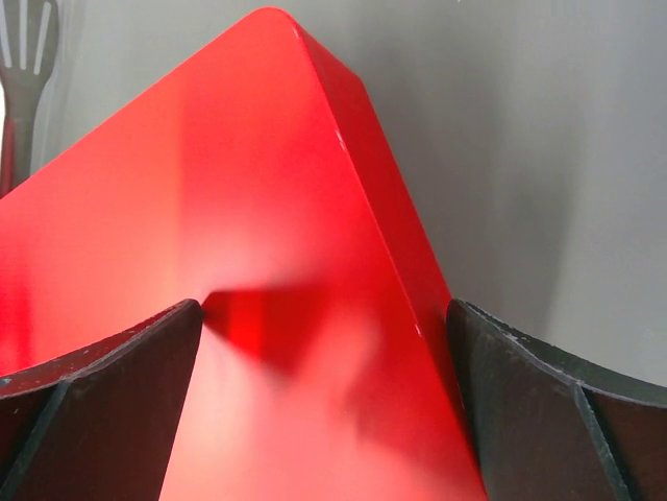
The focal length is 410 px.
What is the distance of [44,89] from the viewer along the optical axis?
277mm

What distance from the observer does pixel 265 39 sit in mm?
132

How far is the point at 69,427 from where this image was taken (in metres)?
0.074

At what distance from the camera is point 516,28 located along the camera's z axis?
0.161 metres

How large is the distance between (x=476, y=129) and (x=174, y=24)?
0.178 m

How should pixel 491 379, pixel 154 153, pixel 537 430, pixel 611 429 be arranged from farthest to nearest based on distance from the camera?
pixel 154 153, pixel 491 379, pixel 537 430, pixel 611 429

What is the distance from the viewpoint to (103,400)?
85mm

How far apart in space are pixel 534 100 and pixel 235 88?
11.5 centimetres

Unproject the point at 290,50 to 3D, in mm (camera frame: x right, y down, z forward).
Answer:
(-14, -64, 129)

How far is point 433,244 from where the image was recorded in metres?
0.182

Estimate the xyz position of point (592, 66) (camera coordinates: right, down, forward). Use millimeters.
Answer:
(97, -71, 152)

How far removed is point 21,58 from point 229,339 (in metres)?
0.252

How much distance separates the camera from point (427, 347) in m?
0.119

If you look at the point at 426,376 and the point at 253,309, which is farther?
the point at 253,309

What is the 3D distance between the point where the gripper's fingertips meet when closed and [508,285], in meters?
0.080

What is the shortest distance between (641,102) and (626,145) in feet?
0.051

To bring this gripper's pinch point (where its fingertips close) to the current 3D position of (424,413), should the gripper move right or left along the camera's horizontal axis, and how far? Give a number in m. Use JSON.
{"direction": "right", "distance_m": 0.030}

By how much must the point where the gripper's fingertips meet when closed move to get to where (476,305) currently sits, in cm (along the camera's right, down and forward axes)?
(6.6, 0.2, 2.7)

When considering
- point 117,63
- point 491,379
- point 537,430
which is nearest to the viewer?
point 537,430

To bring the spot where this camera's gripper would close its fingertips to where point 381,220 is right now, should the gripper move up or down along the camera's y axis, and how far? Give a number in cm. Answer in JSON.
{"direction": "up", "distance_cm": 3.0}

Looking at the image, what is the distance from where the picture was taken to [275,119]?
0.434 ft

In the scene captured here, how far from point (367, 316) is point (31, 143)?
29.3 cm

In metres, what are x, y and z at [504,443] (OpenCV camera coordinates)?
(0.042, 0.047, 0.100)

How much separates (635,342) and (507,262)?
5.5cm

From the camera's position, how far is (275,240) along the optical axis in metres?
0.135

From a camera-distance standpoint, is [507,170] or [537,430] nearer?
[537,430]

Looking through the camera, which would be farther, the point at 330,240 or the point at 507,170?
the point at 507,170
